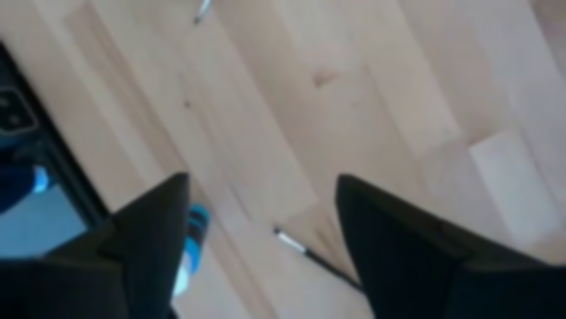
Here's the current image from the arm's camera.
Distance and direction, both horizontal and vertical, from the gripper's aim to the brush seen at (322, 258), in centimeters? 7.6 cm to the right, 18.2 cm down
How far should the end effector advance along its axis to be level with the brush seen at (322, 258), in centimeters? 17.8 cm
